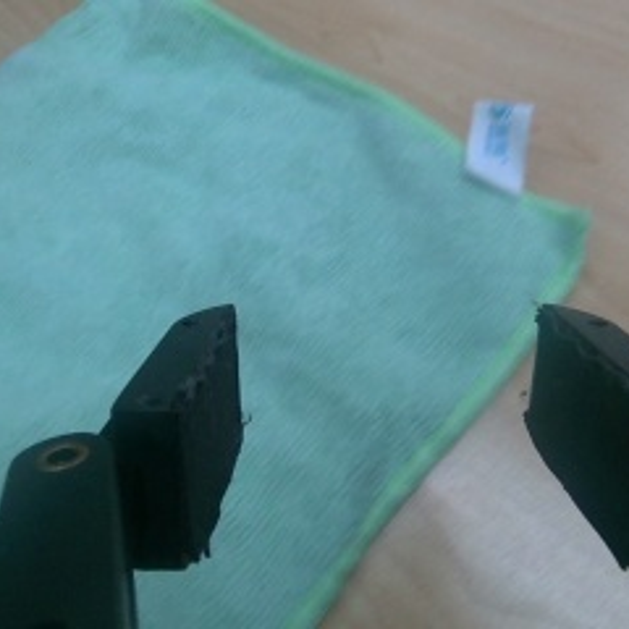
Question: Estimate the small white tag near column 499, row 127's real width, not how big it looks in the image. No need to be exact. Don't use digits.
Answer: twenty-one millimetres

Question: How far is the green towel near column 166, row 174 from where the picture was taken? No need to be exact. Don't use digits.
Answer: two hundred nineteen millimetres

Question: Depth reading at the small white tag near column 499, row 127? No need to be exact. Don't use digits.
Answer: two hundred twenty-eight millimetres

